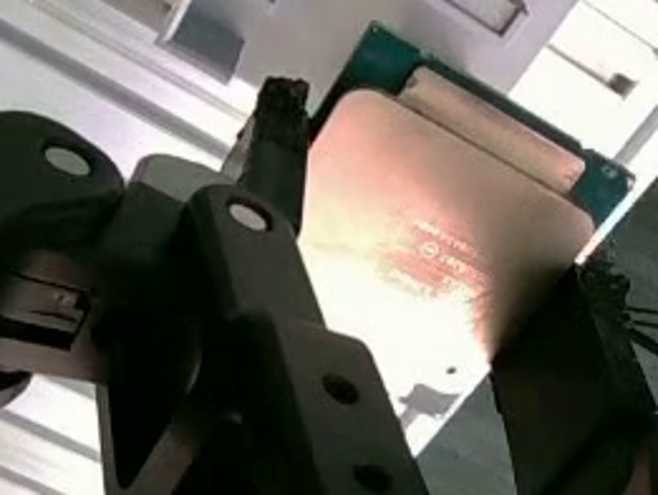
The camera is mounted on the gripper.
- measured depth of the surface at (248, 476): 86 mm
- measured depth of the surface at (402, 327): 152 mm
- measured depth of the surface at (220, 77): 392 mm
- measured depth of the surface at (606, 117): 443 mm
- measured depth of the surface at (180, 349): 103 mm
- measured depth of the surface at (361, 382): 88 mm
